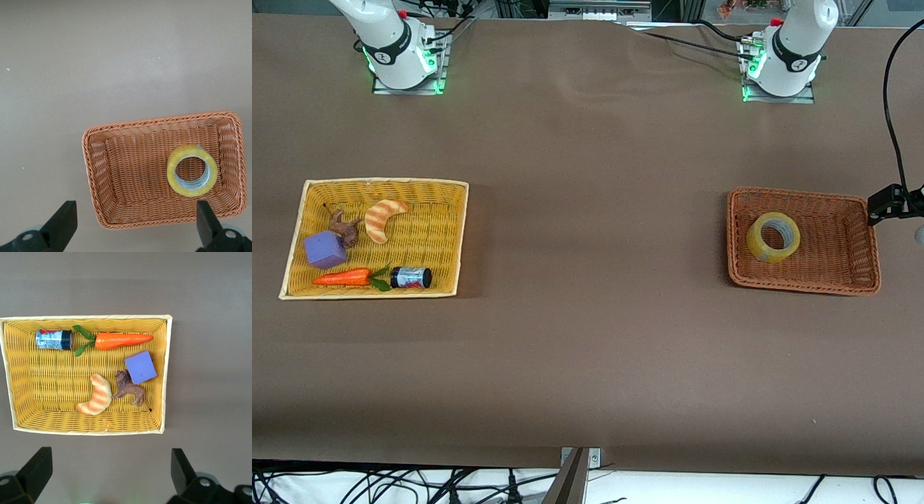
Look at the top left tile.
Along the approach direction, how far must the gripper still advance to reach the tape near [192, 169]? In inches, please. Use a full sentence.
In the pointing direction, the distance still to close between the jaws and the tape near [192, 169] is 13.2 in.

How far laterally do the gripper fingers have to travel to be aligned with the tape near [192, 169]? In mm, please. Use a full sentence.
The sideways correction needed to align the end effector with the tape near [192, 169] is 114 mm to the right.

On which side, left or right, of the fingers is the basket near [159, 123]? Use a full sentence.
Compared with the jaws, the basket near [159, 123] is off to the right.

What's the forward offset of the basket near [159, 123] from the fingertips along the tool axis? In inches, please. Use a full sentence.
The remaining forward travel before the fingers are even with the basket near [159, 123] is 10.7 in.

